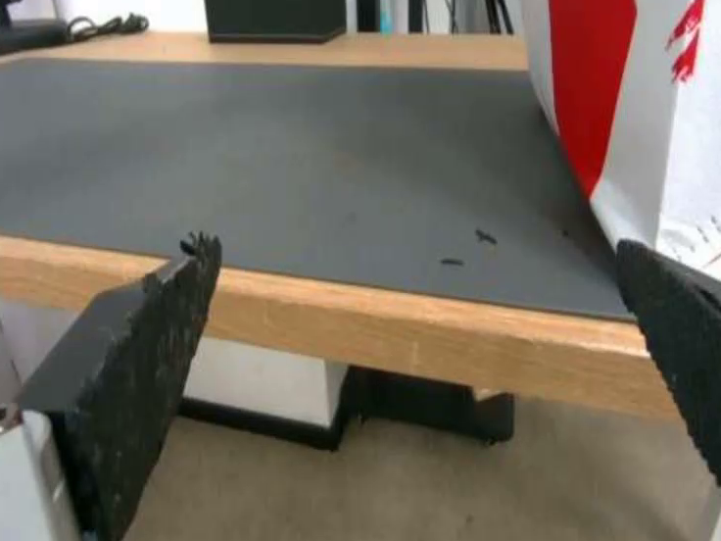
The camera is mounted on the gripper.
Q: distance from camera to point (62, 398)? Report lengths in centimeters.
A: 8 cm
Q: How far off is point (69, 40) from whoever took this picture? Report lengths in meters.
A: 0.84 m
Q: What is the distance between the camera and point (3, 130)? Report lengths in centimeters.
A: 46 cm
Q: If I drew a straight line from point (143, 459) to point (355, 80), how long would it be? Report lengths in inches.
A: 18 in
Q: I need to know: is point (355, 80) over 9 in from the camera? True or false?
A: true
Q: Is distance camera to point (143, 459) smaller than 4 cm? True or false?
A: false
